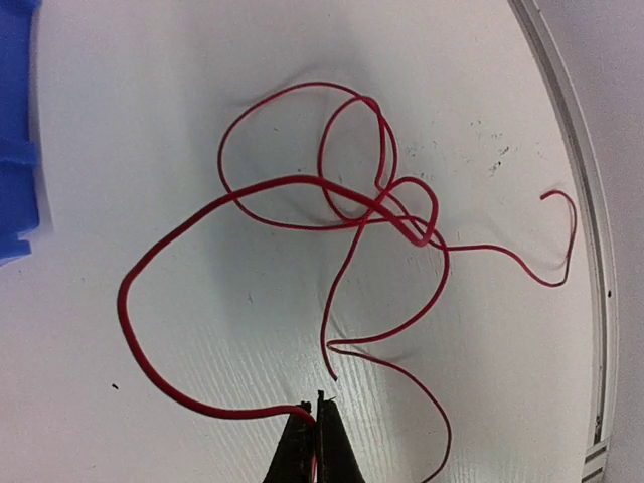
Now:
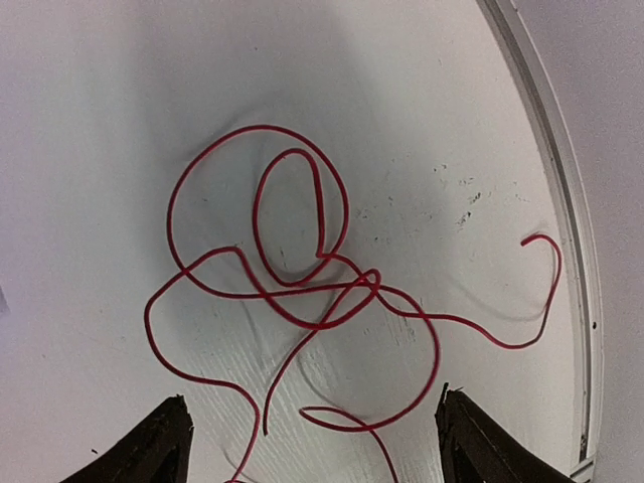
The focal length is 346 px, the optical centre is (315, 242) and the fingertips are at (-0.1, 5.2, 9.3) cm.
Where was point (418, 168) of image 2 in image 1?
[457, 120]
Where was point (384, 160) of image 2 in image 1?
[430, 111]
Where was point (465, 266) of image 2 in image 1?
[497, 208]
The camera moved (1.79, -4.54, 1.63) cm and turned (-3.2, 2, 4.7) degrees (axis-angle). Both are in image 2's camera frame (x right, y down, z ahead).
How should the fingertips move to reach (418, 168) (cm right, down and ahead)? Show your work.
In image 1: (457, 120)
Lens distortion: too large to triangulate
Depth by eye ≈ 14.3 cm
Right of the camera ≈ 4.5 cm
Down from the camera ≈ -3.2 cm
From the fingertips = (right, down, depth) - fingertips = (4.5, -3.2, 14.3) - (-0.1, 5.2, 9.3) = (4.6, -8.4, 5.0) cm
Between the fingers? no
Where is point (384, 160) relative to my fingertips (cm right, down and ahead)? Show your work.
In image 1: (430, 111)
Lens distortion: too large to triangulate
Depth by eye ≈ 14.3 cm
Right of the camera ≈ 3.0 cm
Down from the camera ≈ -3.5 cm
From the fingertips = (right, down, depth) - fingertips = (3.0, -3.5, 14.3) - (-0.1, 5.2, 9.3) = (3.1, -8.7, 5.0) cm
Between the fingers? no
